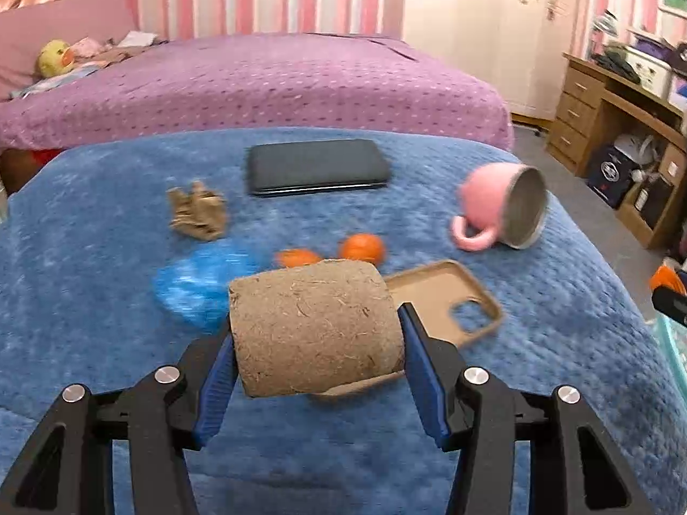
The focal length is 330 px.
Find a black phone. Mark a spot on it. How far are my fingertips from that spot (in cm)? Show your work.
Where the fingertips would meet: pixel (319, 316), depth ~ 13.1 cm
Black phone: pixel (315, 165), depth ~ 35.8 cm
Forward = object depth - fingertip depth = 35.8 - 13.1 = 22.7 cm
Right of the fingertips ~ -0.5 cm
Down from the fingertips ~ -10.5 cm
Distance = sqrt(forward**2 + right**2 + down**2) = sqrt(22.7**2 + (-0.5)**2 + (-10.5)**2) = 25.0 cm
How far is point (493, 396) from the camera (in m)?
0.064
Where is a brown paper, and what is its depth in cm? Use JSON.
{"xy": [315, 328], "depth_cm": 10.0}
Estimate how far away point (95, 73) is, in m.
1.236
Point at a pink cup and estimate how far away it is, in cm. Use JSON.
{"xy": [503, 197], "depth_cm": 25.0}
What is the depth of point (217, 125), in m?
0.936
